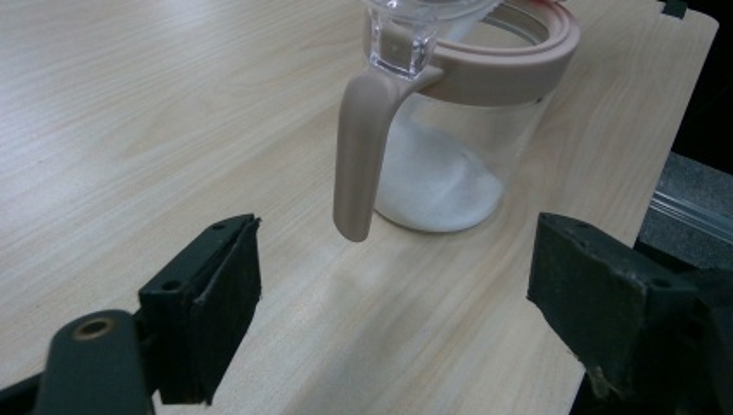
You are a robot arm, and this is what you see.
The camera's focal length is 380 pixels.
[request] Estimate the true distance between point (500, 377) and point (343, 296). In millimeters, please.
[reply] 69 millimeters.
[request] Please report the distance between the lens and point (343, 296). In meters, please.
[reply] 0.159 meters.
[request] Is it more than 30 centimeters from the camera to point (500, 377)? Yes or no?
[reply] No.
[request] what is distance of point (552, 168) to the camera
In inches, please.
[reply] 8.7 inches.
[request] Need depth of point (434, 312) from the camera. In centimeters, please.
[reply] 15.7 centimeters.
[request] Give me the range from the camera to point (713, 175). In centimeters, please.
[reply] 124.0 centimeters.
